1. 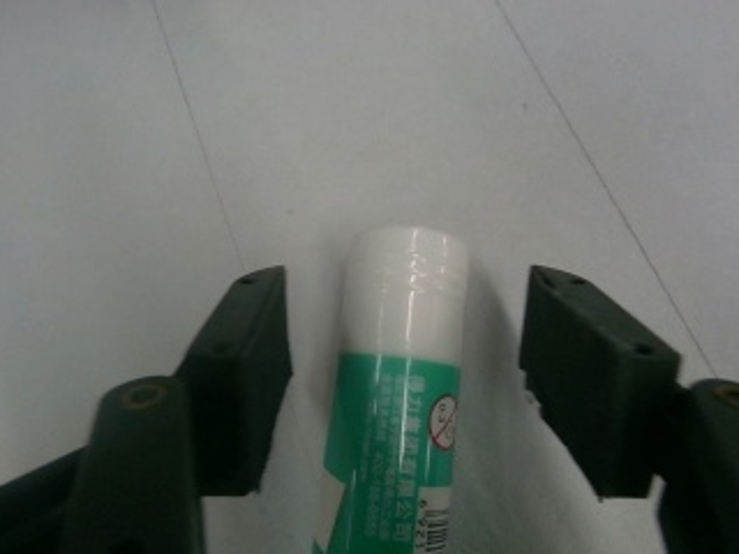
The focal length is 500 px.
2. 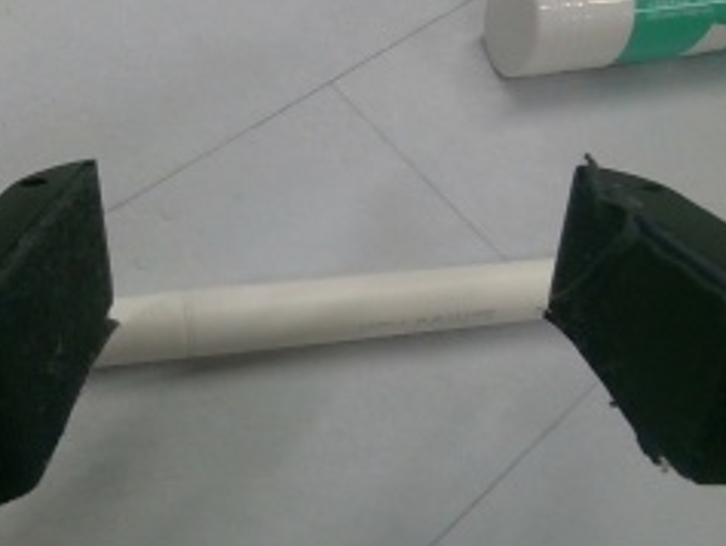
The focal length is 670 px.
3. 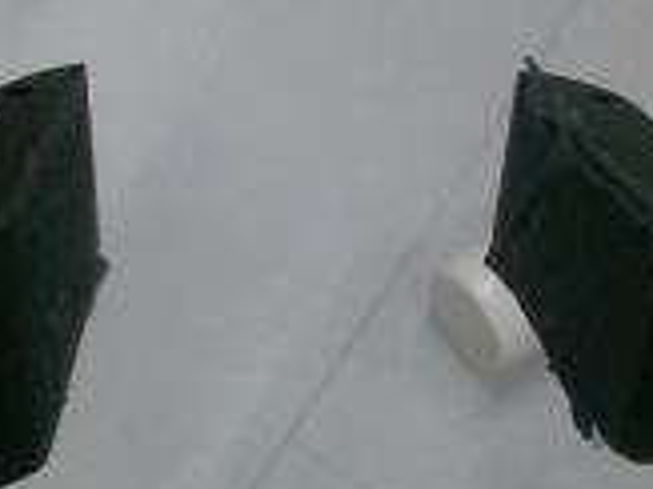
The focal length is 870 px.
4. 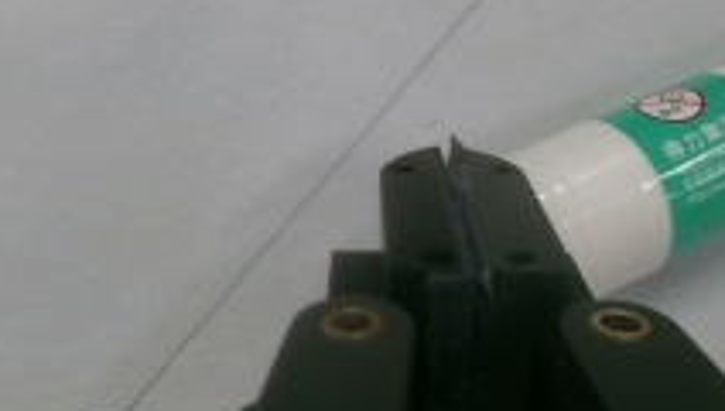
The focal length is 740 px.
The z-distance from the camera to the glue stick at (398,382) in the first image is 8.9 cm.
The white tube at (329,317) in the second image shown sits 13.2 cm from the camera.
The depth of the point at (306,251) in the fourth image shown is 12.5 cm.
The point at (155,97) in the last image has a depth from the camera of 13.6 cm.
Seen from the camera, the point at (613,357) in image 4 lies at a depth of 7.1 cm.
